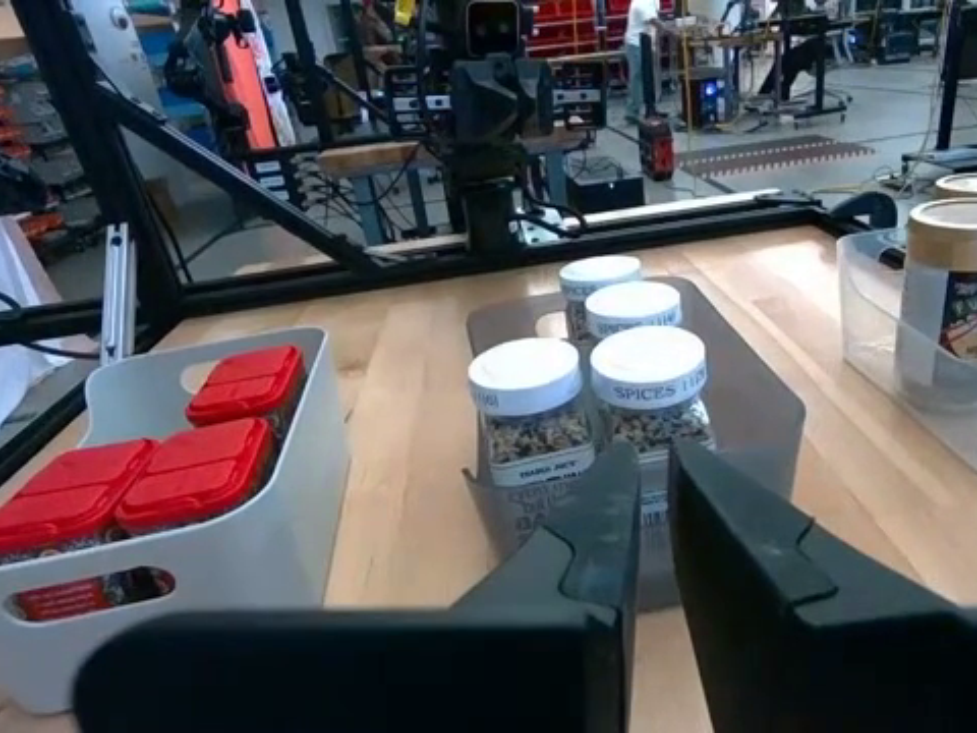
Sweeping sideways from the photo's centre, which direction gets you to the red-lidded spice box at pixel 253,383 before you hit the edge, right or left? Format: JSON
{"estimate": "left"}
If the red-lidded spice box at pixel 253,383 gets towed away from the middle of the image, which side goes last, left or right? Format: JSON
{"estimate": "right"}
